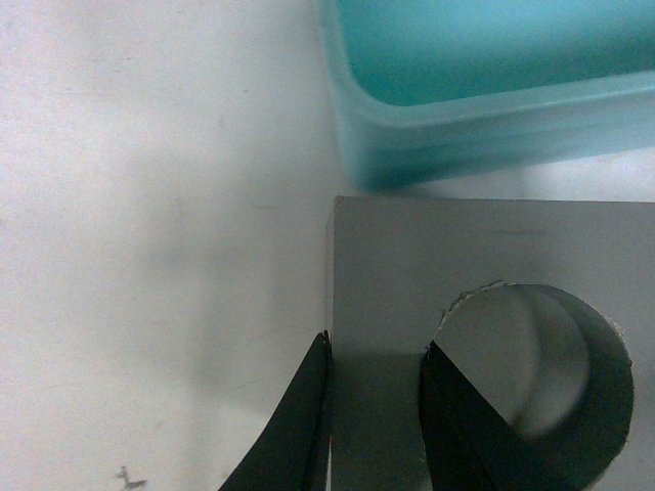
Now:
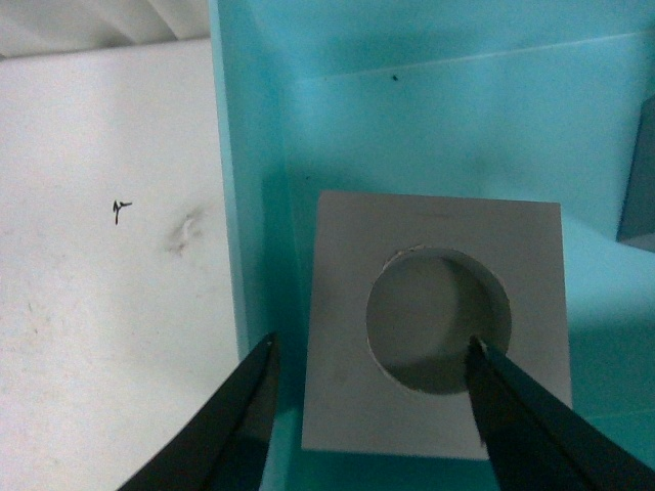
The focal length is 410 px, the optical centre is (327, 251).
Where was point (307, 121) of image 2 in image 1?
out of view
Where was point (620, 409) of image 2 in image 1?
out of view
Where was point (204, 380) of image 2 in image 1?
[201, 114]
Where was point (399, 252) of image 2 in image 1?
moved
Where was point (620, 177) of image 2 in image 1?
out of view
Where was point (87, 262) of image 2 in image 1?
out of view
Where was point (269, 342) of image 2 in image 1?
on the gripper
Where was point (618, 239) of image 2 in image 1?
out of view
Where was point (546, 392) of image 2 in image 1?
on the gripper
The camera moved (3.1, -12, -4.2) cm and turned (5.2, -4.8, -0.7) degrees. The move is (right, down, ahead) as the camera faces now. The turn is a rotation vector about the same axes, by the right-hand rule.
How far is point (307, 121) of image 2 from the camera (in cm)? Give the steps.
In image 1: out of view, so can't triangulate
Estimated depth: about 25.1 cm
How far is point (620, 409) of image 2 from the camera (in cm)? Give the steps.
In image 1: out of view, so can't triangulate
Estimated depth: about 21.5 cm
